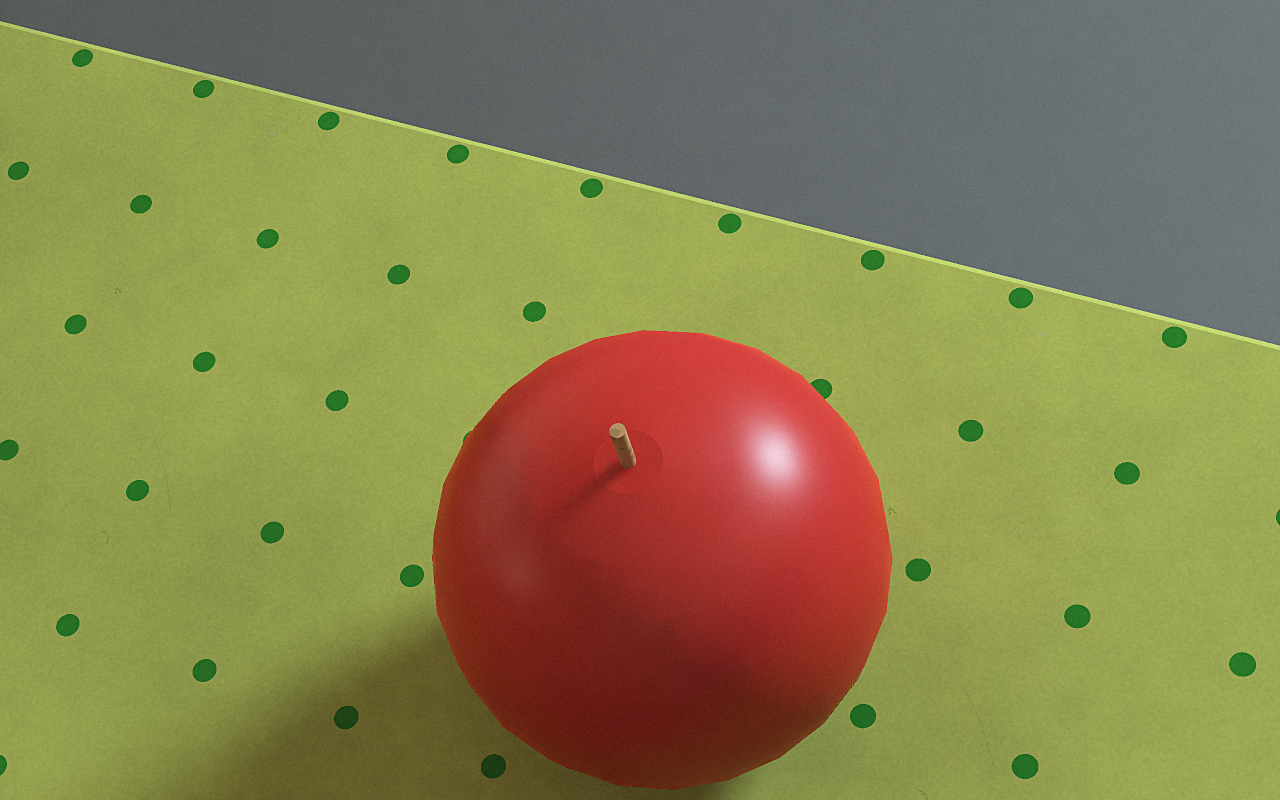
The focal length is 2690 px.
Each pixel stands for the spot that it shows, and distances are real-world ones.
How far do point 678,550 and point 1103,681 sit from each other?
0.302ft

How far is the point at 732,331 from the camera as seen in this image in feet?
1.646

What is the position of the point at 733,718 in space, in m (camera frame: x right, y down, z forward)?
(0.014, 0.049, 0.416)

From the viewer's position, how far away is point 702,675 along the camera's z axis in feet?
1.343

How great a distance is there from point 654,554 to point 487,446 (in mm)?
37

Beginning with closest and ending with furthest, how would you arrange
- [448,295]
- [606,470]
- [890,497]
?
[606,470]
[890,497]
[448,295]

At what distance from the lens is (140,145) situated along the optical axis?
1.785 feet

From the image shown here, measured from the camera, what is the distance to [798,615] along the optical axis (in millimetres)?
412

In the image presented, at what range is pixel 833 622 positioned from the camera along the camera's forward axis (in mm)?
417

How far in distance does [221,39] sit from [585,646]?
44.26 inches

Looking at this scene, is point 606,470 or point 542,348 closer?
point 606,470

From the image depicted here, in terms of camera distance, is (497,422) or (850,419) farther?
(850,419)

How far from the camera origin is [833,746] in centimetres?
45.9

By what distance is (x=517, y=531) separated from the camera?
41.5 cm

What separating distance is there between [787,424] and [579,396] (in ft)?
0.108

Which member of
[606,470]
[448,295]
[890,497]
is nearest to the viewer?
[606,470]

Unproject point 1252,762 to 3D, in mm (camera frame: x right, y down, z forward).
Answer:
(102, 60, 446)

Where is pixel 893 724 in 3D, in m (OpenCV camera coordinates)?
(0.043, 0.055, 0.459)

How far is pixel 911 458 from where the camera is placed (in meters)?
0.483

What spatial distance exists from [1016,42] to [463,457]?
1.015 metres

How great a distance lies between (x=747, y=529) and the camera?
409mm

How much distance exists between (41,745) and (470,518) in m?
0.110

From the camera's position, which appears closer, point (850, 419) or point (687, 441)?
point (687, 441)
